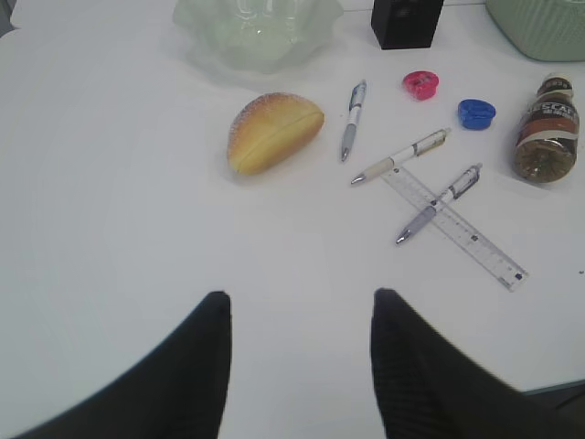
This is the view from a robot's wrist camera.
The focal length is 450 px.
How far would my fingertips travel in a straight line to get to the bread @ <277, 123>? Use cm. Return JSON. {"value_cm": 34.1}
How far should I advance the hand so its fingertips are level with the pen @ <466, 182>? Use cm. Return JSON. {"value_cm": 34.5}
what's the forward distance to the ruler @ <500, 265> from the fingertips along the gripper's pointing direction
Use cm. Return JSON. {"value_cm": 26.5}
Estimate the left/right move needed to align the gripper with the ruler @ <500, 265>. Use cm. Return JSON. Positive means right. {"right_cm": 18.5}
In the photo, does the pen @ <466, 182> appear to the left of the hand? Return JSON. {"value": false}
